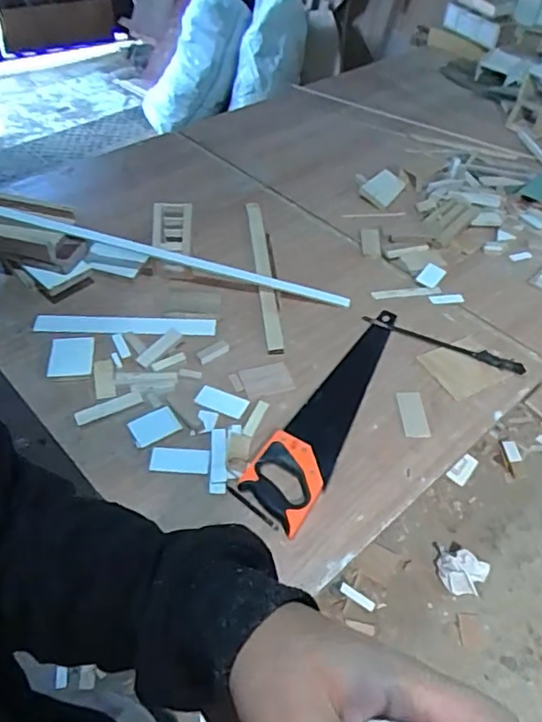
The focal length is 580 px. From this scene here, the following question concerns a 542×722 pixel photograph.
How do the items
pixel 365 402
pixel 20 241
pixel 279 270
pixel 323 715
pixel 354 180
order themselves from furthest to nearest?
pixel 354 180 > pixel 279 270 > pixel 20 241 > pixel 365 402 > pixel 323 715

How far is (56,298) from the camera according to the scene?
119.3cm

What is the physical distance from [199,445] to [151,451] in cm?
8.0

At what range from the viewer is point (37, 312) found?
1177mm

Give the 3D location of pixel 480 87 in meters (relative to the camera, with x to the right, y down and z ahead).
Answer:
(0.761, -0.991, 2.106)

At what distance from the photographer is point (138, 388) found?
1038mm

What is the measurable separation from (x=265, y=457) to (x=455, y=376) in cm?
40.7

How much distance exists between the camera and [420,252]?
1.338 metres

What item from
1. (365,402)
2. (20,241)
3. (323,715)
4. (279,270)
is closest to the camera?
(323,715)

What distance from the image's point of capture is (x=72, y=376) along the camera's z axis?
3.474 feet

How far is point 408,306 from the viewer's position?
4.023 ft

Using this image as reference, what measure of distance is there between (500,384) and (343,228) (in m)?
0.583

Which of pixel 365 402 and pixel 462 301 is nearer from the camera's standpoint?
pixel 365 402

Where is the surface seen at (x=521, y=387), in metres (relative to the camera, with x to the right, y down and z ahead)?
(0.459, 0.048, 1.065)

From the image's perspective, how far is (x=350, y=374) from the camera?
1071 millimetres

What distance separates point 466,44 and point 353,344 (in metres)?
1.677

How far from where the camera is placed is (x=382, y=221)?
1.427m

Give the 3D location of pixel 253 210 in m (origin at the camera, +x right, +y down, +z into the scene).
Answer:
(-0.042, -0.366, 1.413)

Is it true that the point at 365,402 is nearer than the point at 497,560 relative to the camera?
Yes

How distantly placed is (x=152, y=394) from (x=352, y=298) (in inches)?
18.48

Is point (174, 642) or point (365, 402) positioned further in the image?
point (365, 402)

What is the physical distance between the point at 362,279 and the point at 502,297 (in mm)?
300

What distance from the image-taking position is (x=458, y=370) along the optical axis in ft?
3.584
